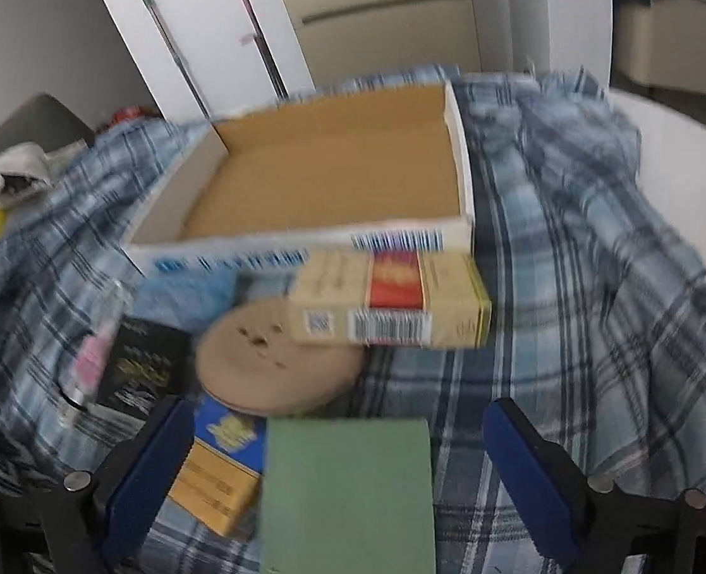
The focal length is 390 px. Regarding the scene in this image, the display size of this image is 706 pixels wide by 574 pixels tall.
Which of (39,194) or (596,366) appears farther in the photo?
(39,194)

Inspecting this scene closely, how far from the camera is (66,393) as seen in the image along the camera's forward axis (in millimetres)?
198

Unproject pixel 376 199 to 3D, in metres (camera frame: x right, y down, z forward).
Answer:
(0.017, -0.063, 0.277)

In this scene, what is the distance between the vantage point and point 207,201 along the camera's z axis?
33.1 cm

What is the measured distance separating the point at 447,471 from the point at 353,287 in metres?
0.092

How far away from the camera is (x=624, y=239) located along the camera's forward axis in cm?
15.8

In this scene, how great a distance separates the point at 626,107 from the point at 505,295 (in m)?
0.305

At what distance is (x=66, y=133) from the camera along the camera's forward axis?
2.770 feet

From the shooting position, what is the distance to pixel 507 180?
25.2 cm

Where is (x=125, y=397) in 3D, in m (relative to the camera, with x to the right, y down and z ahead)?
(-0.122, 0.060, 0.177)

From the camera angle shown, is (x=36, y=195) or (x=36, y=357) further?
(x=36, y=195)

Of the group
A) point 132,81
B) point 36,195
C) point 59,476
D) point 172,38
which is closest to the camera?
point 59,476

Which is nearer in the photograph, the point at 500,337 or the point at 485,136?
the point at 500,337

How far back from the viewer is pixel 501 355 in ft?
0.598

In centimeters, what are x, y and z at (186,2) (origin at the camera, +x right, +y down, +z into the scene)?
(-69.5, -122.7, 121.7)

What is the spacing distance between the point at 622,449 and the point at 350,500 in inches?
4.58

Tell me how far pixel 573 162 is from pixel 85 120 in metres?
3.325

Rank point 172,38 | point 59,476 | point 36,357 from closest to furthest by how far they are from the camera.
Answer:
point 59,476 < point 36,357 < point 172,38

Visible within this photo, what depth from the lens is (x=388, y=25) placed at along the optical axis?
920 mm

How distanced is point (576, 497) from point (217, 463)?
147 mm

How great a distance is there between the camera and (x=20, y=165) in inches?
15.66

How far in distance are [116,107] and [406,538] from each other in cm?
357.1

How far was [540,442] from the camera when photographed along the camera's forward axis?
0.267 feet
